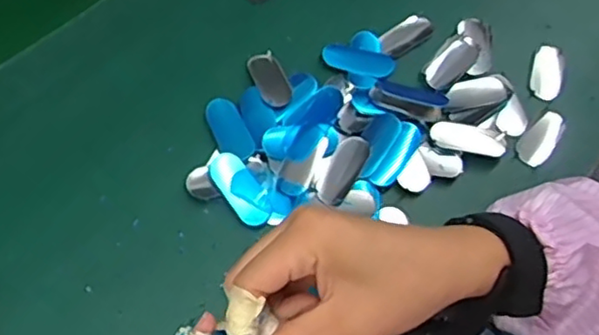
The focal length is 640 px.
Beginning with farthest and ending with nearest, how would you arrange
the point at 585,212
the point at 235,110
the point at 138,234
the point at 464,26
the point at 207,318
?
1. the point at 464,26
2. the point at 235,110
3. the point at 138,234
4. the point at 585,212
5. the point at 207,318

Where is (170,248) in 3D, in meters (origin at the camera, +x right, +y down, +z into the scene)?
(-0.089, 0.056, 0.442)

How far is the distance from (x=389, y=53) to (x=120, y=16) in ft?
0.74

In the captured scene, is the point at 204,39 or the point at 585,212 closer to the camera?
the point at 585,212

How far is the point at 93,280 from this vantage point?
16.68 inches

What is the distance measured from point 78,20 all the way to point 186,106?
4.91 inches

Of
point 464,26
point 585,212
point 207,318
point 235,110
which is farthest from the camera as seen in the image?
point 464,26

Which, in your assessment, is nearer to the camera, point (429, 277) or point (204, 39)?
point (429, 277)

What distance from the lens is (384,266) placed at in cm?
29.7

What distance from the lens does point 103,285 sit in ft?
1.39

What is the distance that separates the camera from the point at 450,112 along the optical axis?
516mm

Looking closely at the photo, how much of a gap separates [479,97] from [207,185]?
229 mm

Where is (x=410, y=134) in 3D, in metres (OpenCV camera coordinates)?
(0.084, -0.025, 0.489)

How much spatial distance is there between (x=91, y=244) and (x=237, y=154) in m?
0.12

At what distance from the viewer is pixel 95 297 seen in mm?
420

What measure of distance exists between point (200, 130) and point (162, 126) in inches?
1.14

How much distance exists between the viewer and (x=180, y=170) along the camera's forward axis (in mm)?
463

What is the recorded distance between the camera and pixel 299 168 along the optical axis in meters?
0.48

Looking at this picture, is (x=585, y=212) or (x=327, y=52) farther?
(x=327, y=52)

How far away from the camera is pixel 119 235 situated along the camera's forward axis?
43.9cm

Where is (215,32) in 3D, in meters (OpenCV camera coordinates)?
(-0.070, -0.112, 0.527)

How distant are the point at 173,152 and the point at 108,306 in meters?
0.12

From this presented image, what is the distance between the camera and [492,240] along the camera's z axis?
1.086 ft
